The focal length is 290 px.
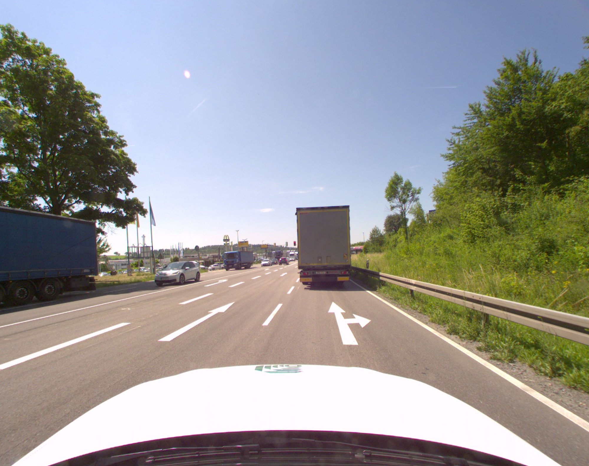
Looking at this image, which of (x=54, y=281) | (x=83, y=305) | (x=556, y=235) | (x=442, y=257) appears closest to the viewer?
(x=83, y=305)

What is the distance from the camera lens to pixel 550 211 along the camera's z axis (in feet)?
51.5

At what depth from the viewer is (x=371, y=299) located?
10.3m

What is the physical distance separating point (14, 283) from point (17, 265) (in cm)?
93

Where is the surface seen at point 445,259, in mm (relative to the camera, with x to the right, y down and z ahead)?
(8346, 1487, 16655)

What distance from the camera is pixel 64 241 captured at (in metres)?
13.6

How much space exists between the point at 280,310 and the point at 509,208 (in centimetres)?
1593

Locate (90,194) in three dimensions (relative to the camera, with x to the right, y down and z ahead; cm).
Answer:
(-1526, -279, 2065)

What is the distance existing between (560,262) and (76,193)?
2919 cm

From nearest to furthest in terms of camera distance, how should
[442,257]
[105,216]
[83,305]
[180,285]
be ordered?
[83,305], [180,285], [442,257], [105,216]

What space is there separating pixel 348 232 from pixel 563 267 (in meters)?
7.30

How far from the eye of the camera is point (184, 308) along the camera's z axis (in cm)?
897

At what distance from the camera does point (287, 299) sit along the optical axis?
35.1 ft

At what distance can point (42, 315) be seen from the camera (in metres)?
8.40

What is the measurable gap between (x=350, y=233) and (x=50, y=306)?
42.5 ft

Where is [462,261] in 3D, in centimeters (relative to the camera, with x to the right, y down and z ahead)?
(835, 148, 1500)

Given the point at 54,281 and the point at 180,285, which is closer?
the point at 54,281

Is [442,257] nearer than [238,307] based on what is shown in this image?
No

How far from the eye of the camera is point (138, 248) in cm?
4225

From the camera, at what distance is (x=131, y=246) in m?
40.5

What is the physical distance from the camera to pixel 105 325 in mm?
6645

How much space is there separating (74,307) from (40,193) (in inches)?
544
